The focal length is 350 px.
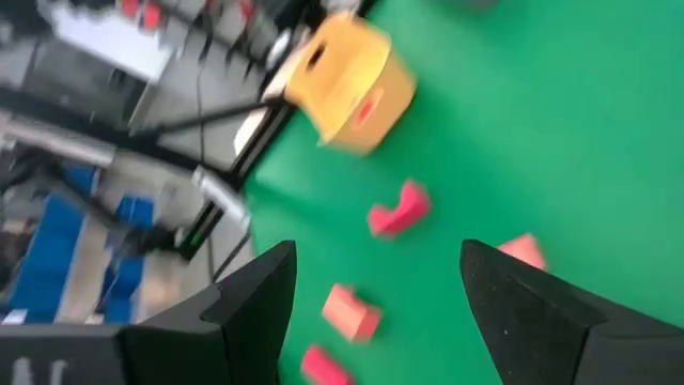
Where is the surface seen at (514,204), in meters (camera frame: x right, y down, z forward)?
(0.160, 0.010, 0.318)

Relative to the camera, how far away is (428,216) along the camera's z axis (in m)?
0.38

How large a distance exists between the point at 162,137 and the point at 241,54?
5.813 feet

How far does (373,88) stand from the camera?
1.288 ft

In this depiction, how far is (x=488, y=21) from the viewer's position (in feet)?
1.31

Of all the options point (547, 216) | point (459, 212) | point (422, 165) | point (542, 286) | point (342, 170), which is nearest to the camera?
point (542, 286)

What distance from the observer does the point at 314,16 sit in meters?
0.58

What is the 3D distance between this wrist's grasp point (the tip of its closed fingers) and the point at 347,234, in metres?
0.36

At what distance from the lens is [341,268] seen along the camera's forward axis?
17.97 inches

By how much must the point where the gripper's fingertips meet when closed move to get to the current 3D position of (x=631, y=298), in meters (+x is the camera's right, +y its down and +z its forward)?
(0.192, 0.055, 0.129)

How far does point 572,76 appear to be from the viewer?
31.5 centimetres

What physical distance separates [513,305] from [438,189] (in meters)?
0.32

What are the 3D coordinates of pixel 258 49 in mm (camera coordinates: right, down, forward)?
(-568, -967, 2302)

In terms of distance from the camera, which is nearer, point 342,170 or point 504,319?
point 504,319

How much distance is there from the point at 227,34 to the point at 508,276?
2.38 m

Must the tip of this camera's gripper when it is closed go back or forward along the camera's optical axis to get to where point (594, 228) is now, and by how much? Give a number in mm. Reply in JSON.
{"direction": "forward", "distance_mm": 157}

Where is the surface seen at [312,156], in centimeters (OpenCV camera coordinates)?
(-5.1, -6.3, 58.8)

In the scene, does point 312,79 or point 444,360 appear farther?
point 312,79

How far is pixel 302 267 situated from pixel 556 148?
1.183 ft

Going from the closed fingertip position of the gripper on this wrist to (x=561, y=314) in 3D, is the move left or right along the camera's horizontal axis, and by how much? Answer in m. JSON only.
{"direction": "right", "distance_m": 0.029}

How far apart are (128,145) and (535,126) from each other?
1.969 ft

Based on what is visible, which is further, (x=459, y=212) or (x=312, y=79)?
(x=312, y=79)

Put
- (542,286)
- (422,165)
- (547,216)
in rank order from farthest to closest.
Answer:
(422,165) > (547,216) > (542,286)

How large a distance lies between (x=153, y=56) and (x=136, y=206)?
6.168ft

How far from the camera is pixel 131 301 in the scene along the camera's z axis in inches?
109.22

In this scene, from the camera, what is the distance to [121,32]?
377.9cm

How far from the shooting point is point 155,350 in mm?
41
